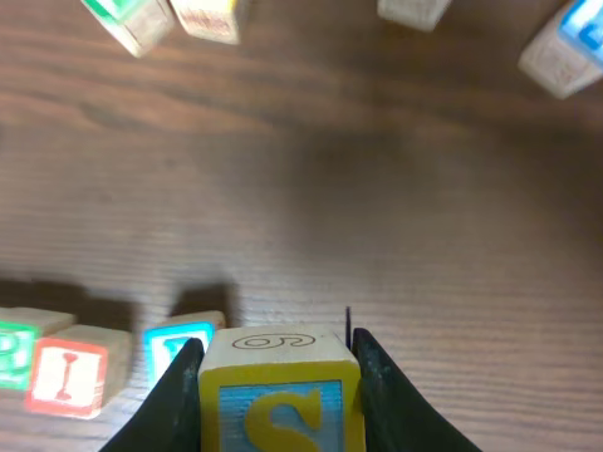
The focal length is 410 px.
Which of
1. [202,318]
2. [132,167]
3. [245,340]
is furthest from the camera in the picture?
[132,167]

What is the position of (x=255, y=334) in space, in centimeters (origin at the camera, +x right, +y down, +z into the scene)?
(-1.1, 2.6, 9.5)

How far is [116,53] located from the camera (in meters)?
0.202

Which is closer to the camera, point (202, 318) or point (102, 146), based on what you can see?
point (202, 318)

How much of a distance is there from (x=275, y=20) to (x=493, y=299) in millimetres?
175

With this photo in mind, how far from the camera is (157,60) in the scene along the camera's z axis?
0.203 meters

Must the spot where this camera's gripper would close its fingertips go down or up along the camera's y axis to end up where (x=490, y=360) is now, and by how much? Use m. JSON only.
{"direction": "down", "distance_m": 0.030}

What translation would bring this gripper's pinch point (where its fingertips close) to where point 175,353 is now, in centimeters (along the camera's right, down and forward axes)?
(-4.4, 1.8, 7.1)

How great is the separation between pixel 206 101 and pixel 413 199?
4.48 inches

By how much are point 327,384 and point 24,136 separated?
20.7 centimetres

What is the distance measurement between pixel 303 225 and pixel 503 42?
0.443 ft

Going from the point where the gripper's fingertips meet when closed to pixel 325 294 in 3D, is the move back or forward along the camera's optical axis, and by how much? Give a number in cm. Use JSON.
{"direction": "forward", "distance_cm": 10.5}

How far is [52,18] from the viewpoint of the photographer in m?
0.202

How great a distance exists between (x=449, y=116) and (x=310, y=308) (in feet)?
0.381

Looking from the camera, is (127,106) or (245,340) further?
(127,106)

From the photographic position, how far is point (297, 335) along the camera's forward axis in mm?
93

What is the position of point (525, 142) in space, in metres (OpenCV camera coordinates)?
(0.109, -0.041, 0.207)

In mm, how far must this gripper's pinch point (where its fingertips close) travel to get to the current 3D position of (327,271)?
108

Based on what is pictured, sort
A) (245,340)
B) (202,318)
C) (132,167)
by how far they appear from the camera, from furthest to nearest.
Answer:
(132,167)
(202,318)
(245,340)

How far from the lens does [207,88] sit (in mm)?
203

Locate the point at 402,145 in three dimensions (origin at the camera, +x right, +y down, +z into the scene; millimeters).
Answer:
(49, -40, 205)

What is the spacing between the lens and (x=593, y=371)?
0.202 metres

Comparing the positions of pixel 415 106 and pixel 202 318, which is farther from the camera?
pixel 415 106

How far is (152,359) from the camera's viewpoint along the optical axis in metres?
0.164

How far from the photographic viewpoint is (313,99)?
0.670 feet

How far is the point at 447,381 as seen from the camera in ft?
0.654

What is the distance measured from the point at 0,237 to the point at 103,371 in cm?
9.4
